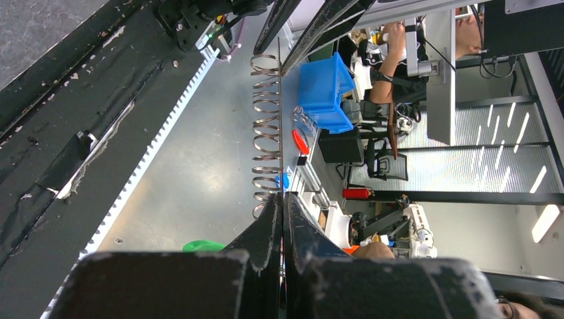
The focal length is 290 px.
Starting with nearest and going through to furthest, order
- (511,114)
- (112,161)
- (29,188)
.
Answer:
(29,188) → (112,161) → (511,114)

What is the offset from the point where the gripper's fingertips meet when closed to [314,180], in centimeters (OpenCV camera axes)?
(8.1, 4.0, 68.1)

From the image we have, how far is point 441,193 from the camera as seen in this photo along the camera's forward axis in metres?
3.74

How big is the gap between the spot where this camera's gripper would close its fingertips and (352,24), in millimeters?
161

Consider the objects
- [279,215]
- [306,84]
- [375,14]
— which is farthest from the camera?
[306,84]

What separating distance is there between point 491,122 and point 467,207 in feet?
4.07

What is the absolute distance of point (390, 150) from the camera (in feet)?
12.58

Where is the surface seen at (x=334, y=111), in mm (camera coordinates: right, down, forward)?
(134, -134, 800)

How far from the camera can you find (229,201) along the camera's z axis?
0.52 metres

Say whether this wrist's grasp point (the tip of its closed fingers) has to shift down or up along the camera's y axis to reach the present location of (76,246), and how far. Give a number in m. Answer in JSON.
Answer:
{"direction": "down", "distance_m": 0.069}

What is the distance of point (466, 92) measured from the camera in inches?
164.76

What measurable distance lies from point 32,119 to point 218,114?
0.27m

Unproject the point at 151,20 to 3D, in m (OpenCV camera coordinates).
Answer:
(-0.180, -0.187, 0.380)

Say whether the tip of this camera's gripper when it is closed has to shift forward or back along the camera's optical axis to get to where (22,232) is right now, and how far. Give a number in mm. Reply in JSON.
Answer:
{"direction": "forward", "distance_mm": 102}

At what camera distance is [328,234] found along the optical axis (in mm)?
893

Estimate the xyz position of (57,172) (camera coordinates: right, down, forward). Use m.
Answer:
(-0.223, 0.012, 0.276)

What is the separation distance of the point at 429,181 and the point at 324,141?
1737 millimetres

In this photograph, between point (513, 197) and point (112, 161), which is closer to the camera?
point (112, 161)

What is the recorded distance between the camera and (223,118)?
1.690ft

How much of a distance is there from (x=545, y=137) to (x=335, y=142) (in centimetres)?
280.4

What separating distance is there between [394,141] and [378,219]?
2.21m

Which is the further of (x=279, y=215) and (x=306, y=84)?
(x=306, y=84)

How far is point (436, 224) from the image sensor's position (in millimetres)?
3748

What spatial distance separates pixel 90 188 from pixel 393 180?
13.240 feet

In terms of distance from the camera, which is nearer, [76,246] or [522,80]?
[76,246]

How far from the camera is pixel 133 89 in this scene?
0.35 meters

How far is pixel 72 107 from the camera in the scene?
11.48 inches
